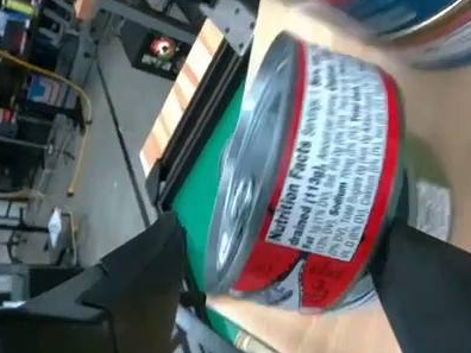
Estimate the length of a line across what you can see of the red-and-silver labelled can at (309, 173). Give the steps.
Real size ≈ 7.2 cm
Opposite edges: (265, 302), (351, 56)
Size in pixels = √((351 − 265)² + (302 − 56)²) = 261 px
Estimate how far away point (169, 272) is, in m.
0.085
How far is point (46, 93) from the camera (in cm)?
437.2
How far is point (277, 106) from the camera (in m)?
0.096
